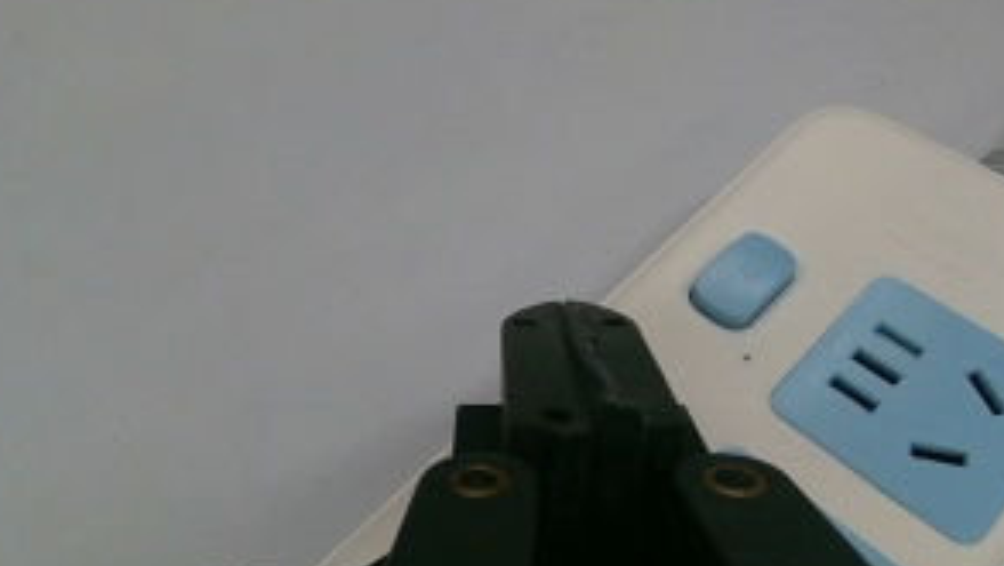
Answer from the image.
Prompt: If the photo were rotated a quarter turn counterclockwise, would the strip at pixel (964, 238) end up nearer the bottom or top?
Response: Top

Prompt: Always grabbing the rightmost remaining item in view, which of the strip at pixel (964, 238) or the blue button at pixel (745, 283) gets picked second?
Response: The blue button

